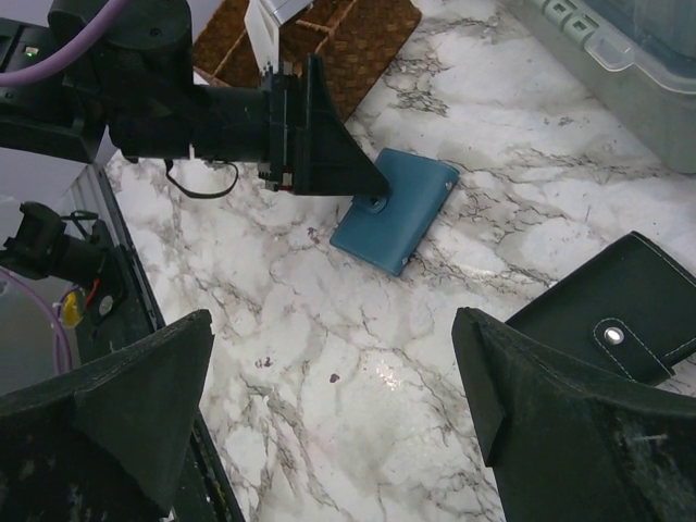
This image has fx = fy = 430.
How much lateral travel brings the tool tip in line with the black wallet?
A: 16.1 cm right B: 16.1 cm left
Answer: A
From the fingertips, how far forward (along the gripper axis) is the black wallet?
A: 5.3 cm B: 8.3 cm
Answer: A
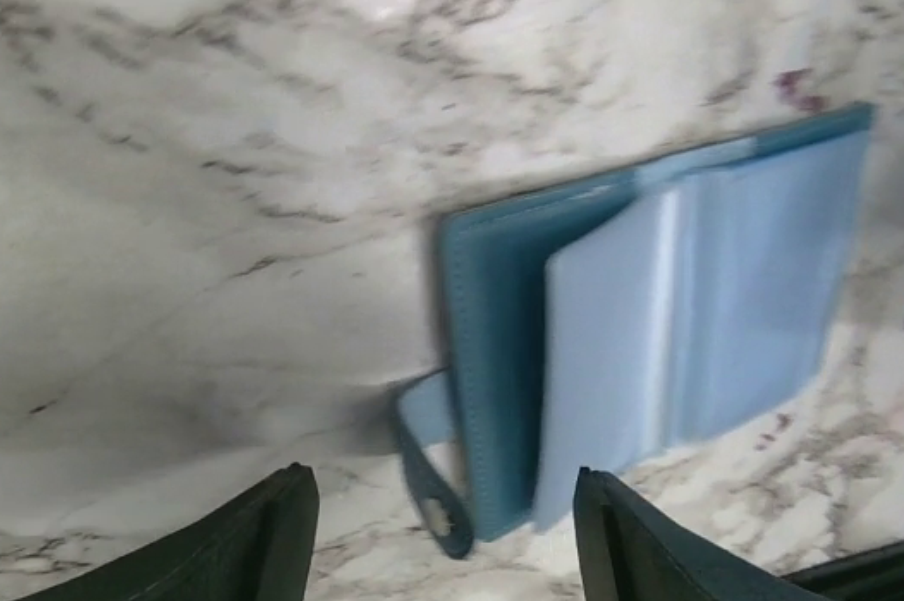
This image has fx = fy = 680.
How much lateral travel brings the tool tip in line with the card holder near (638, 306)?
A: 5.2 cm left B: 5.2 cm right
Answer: B
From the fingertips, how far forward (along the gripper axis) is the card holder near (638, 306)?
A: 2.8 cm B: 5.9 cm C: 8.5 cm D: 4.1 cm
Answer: B
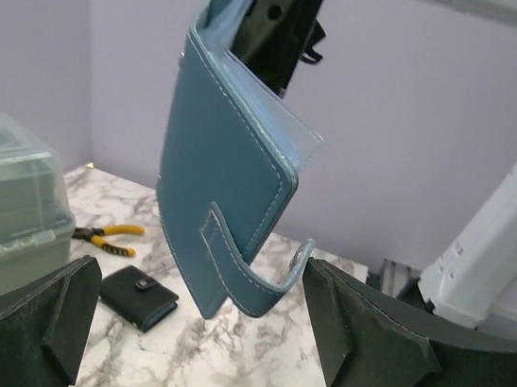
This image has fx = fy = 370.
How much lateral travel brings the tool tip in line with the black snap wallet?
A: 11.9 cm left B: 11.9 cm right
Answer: A
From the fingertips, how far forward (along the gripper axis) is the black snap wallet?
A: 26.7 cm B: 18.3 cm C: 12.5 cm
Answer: B
